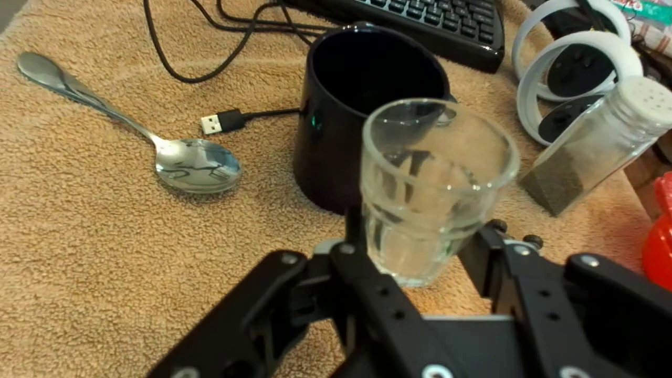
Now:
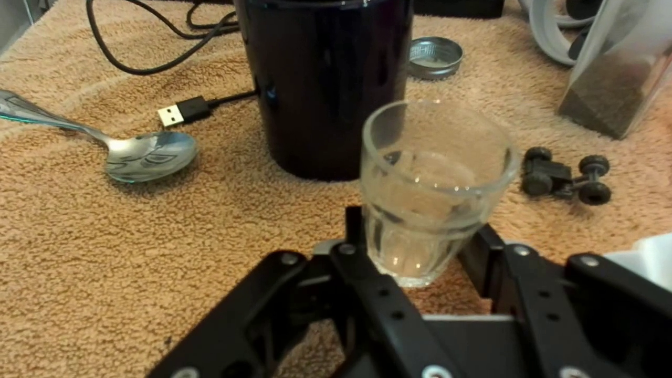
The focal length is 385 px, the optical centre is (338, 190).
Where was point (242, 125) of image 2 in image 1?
[271, 144]
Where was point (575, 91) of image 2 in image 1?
[535, 174]
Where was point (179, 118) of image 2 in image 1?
[218, 128]
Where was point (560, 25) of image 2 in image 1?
[539, 96]
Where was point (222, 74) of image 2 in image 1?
[254, 83]
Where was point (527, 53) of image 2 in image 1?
[508, 118]
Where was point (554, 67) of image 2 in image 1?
[524, 138]
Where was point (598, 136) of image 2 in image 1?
[542, 211]
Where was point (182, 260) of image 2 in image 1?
[226, 267]
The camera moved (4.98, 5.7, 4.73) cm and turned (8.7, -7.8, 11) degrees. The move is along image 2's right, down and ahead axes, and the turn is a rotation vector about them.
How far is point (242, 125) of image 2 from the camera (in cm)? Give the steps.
In image 1: (271, 144)
Lens distortion: small
Corrected for the turn = (271, 144) rotated by (-8.7, 7.8, -11) degrees = (322, 211)
Parallax in y = 211 - 125 = 86 px
Pixels from centre = 211 - 190 = 21 px
Depth = (focal length × move down - pixels from centre × move ahead) / parallax = (385 × 5.7 - 21 × 4.73) / 86 = (2194.5 - 99.33) / 86 = 2095.17 / 86 = 24.4 cm
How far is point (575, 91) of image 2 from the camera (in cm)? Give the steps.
In image 1: (535, 174)
Lens distortion: small
Corrected for the turn = (535, 174) rotated by (-8.7, 7.8, -11) degrees = (604, 188)
Parallax in y = 188 - 91 = 97 px
Pixels from centre = 188 - 190 = -2 px
Depth = (focal length × move down - pixels from centre × move ahead) / parallax = (385 × 5.7 - (-2) × 4.73) / 97 = (2194.5 - (-9.46)) / 97 = 2203.96 / 97 = 22.7 cm
